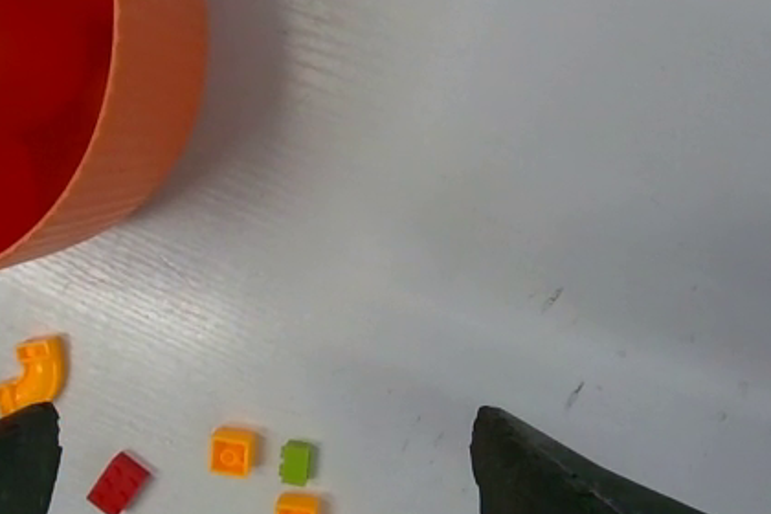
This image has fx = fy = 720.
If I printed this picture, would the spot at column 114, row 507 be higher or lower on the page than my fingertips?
lower
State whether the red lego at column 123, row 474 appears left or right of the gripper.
left
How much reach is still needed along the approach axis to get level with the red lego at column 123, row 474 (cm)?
about 6.5 cm
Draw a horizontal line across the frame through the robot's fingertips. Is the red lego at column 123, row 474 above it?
no
